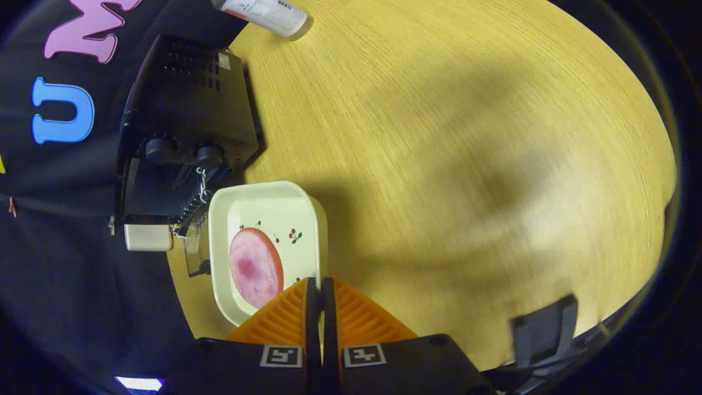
Locate a plastic bottle with one point.
Answer:
(255, 7)
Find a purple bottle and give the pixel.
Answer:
Can't see any purple bottle.
Find the black toaster oven and give the pixel.
Answer:
(184, 120)
If you stretched a string from the wood-grain worktop at (469, 128) straight to the surface at (145, 93), how long would it be? A rough figure will do.
Answer:
0.33 m.
